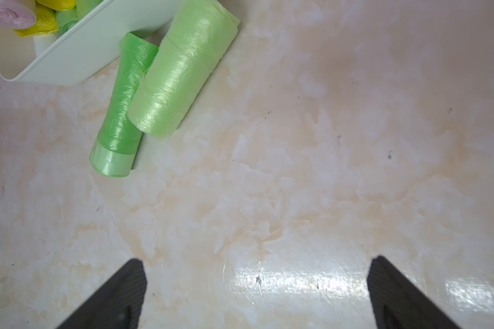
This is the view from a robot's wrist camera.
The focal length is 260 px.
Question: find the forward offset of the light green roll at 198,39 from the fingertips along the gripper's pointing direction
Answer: 17.1 cm.

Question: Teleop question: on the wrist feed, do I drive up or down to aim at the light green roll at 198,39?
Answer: Up.

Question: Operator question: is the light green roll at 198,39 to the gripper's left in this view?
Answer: Yep.

